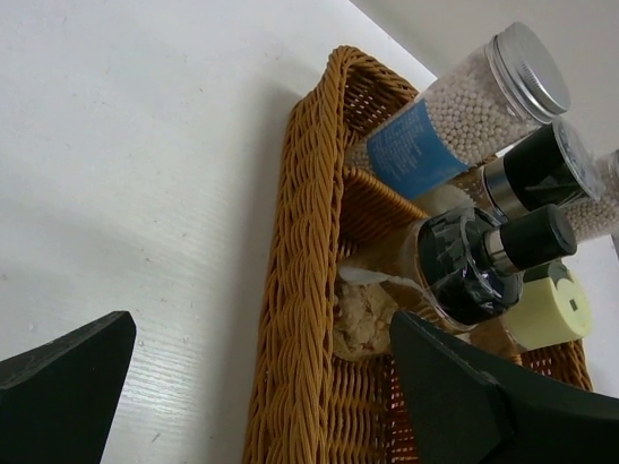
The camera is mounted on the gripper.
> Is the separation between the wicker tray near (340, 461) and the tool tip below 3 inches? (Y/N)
N
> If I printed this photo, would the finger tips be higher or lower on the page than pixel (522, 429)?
higher
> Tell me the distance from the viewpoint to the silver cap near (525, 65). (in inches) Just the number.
8.9
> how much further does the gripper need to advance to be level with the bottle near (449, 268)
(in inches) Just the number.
1.9
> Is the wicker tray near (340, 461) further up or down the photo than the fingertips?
down
